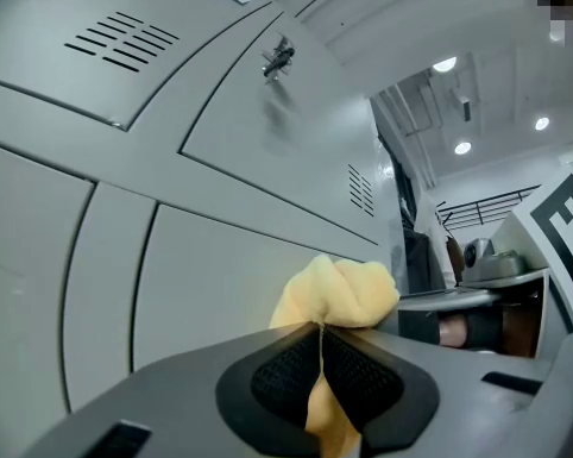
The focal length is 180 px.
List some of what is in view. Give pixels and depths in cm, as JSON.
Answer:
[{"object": "cloth", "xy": [340, 290], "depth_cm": 9.8}]

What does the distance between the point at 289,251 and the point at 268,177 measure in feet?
0.184

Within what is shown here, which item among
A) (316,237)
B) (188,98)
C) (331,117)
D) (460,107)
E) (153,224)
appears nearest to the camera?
(153,224)

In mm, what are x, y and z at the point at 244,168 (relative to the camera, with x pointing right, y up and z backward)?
(-29, 41, -119)

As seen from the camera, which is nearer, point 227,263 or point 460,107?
point 227,263

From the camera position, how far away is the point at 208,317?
3.35 inches

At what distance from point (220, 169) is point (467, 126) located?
19.025ft

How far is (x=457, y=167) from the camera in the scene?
3840mm

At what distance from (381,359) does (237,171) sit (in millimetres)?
128

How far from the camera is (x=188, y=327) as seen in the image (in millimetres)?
78

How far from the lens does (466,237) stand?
3631mm

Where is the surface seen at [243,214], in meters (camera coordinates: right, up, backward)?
(-0.027, 0.009, -0.112)

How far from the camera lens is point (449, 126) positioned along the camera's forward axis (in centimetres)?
301.0

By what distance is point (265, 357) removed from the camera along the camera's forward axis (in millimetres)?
64

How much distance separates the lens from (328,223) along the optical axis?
0.166 meters

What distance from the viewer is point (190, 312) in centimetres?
8.0

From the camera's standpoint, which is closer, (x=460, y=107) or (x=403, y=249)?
(x=403, y=249)

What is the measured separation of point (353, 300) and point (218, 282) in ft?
0.249
